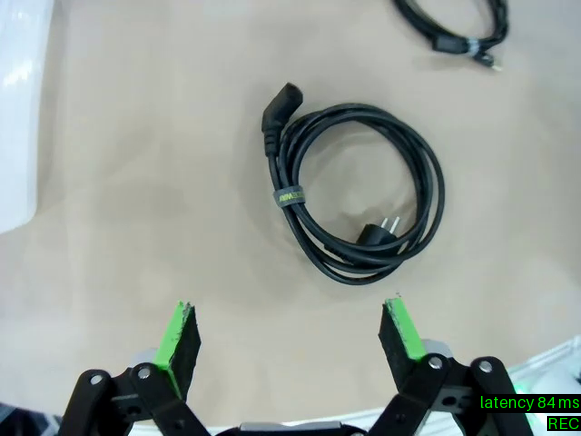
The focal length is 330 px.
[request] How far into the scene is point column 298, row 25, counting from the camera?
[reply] about 26.8cm
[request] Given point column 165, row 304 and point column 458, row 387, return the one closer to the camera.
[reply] point column 458, row 387
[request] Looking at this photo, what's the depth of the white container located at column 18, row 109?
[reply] about 25.2cm
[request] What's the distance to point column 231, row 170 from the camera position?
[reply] about 27.9cm
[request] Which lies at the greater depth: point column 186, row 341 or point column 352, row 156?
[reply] point column 352, row 156
